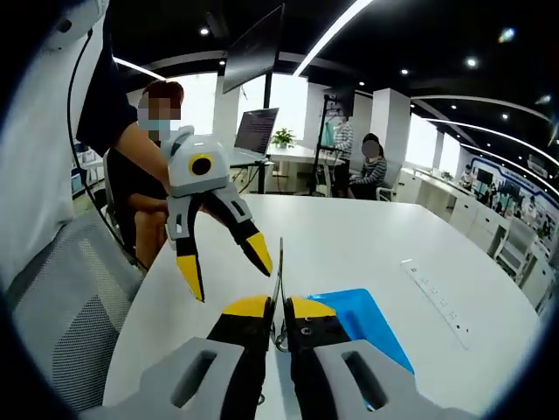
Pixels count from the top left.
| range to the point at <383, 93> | 298.2 centimetres. |
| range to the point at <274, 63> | 49.9 centimetres. |
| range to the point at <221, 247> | 39.3 centimetres. |
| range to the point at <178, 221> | 18.6 centimetres. |
